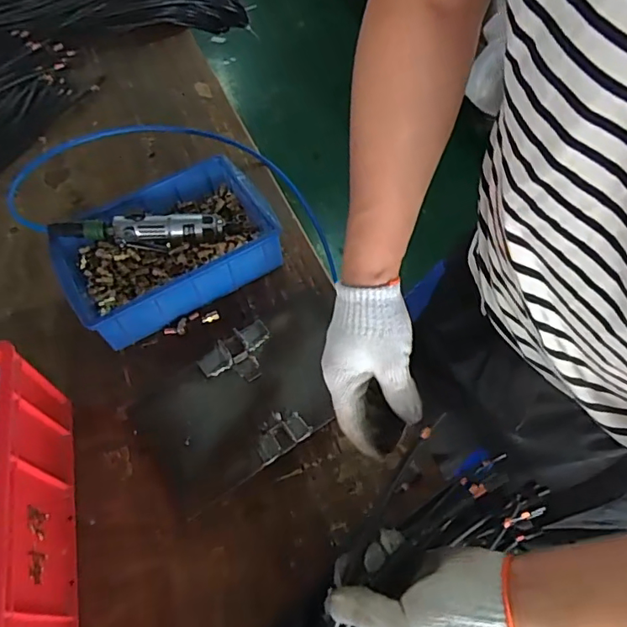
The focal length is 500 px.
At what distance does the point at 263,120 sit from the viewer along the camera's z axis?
2.015m

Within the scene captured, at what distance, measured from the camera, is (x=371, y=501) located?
1.831 feet

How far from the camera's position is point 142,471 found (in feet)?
1.969

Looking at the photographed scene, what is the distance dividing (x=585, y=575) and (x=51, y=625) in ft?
1.582

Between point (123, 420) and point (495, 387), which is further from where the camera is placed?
point (123, 420)

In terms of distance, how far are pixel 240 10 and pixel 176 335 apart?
0.993m

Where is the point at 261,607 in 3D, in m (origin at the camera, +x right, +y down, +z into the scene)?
(-0.053, 0.303, 0.514)

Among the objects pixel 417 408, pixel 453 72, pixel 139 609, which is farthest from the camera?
pixel 139 609

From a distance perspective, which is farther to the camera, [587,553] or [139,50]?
[139,50]

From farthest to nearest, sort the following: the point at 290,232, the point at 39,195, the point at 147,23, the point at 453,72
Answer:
the point at 147,23 → the point at 39,195 → the point at 290,232 → the point at 453,72

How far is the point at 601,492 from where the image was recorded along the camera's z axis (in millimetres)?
452

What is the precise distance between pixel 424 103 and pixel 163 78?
840 mm

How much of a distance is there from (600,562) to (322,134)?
1.927 meters

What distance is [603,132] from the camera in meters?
0.230

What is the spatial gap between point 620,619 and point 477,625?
0.275 feet

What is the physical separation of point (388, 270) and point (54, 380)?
507 mm

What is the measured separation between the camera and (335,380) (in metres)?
0.438

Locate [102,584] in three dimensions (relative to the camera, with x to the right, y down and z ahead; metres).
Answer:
(-0.223, 0.285, 0.525)

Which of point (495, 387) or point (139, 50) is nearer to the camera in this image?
point (495, 387)

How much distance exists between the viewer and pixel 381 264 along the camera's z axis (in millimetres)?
424

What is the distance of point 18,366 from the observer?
0.561 metres

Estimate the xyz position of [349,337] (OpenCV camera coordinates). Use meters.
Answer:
(0.031, 0.021, 0.429)

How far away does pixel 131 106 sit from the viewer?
102.7 centimetres
